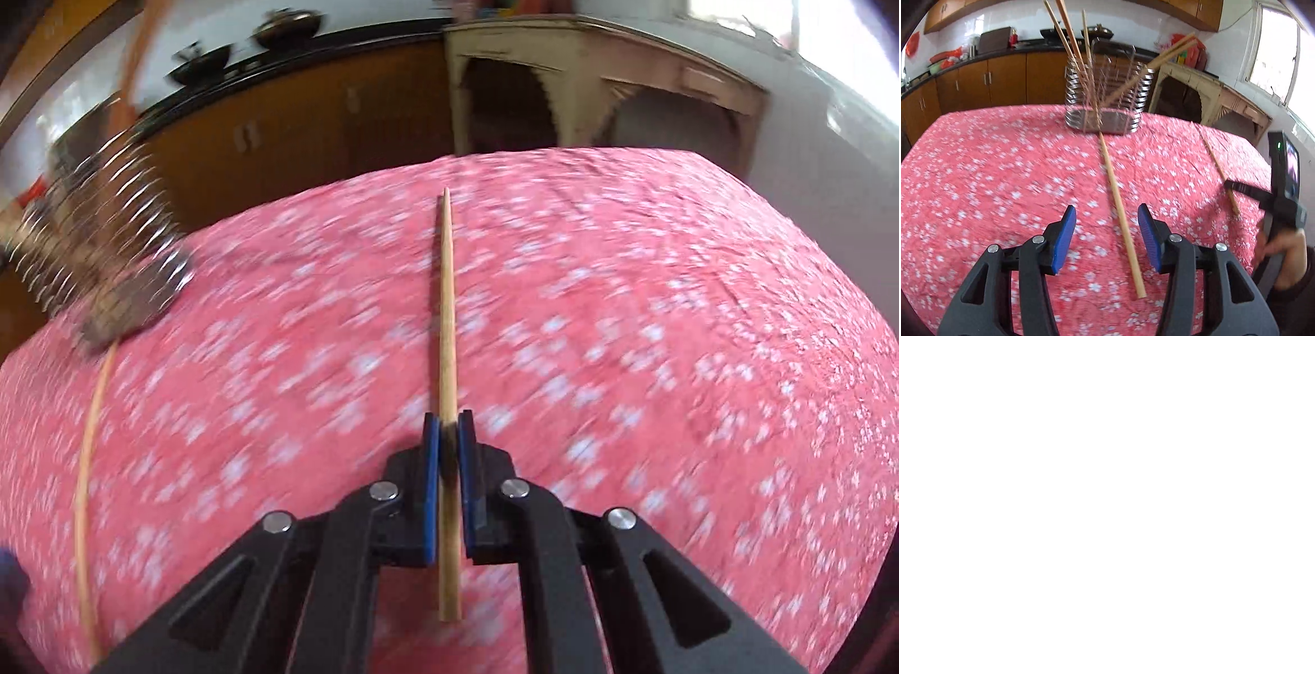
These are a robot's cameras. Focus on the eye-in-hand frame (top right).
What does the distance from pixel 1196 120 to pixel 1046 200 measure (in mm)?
1204

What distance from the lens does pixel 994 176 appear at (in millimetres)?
168

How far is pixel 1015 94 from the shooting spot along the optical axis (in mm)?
1100

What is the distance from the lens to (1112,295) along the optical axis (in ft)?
0.338

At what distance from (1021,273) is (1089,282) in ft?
0.273

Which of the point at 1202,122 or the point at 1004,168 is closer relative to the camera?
the point at 1004,168

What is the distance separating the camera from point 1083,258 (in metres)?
0.125

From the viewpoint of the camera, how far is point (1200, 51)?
1.189 metres

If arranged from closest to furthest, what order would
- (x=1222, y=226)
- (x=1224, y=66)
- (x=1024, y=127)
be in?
(x=1222, y=226), (x=1024, y=127), (x=1224, y=66)

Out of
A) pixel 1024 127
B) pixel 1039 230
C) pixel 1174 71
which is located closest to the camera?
pixel 1039 230

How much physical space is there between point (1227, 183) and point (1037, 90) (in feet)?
4.530

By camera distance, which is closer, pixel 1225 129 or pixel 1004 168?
pixel 1004 168

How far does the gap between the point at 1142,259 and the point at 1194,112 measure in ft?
4.308

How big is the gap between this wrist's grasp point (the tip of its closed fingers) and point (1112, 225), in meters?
0.034

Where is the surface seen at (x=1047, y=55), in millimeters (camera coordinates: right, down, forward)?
(-464, -863, 942)

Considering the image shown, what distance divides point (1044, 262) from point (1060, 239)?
0.065 ft

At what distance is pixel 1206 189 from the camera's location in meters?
0.221

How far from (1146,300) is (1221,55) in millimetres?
2050

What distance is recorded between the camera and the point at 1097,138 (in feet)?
0.868

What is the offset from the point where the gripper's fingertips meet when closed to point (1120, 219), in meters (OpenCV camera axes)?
(0.013, 0.019, 0.028)

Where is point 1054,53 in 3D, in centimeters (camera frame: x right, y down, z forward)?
(-40.4, -87.7, 94.4)

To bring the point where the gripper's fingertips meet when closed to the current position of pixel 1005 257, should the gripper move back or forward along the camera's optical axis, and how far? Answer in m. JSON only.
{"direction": "back", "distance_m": 0.069}

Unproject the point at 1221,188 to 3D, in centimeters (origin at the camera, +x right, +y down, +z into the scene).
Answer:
(20.0, 3.7, 22.8)

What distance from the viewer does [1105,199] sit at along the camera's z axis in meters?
0.178

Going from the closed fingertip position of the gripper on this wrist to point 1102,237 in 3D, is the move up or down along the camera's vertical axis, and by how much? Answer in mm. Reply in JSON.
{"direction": "down", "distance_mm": 32}

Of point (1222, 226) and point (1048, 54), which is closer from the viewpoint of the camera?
point (1222, 226)

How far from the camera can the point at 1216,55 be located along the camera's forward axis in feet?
3.724
